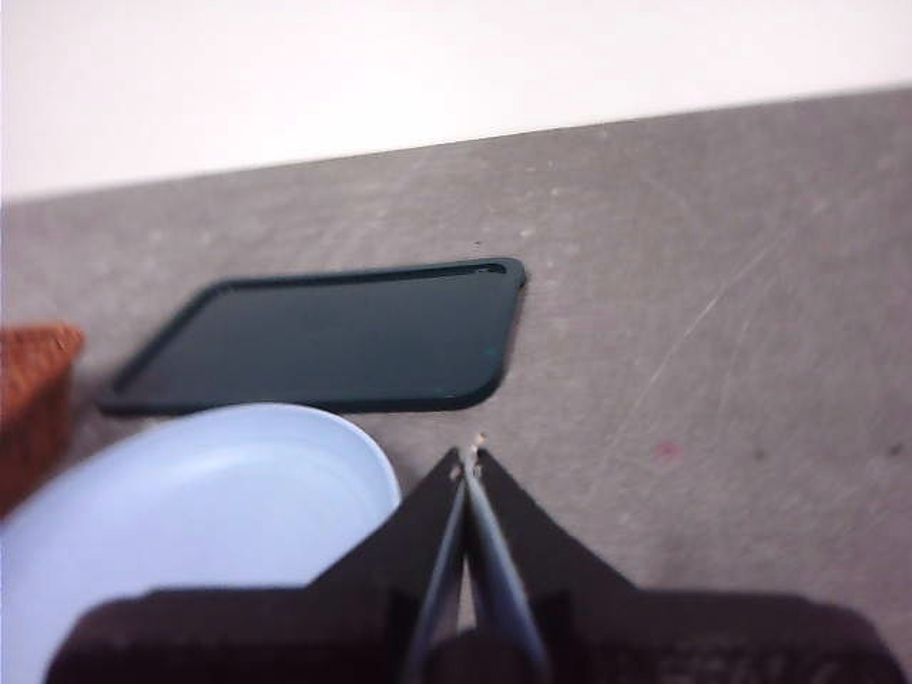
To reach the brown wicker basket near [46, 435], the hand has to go left.
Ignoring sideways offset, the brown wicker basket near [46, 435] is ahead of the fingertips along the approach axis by 0.21 m.
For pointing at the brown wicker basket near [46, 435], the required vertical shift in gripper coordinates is down.
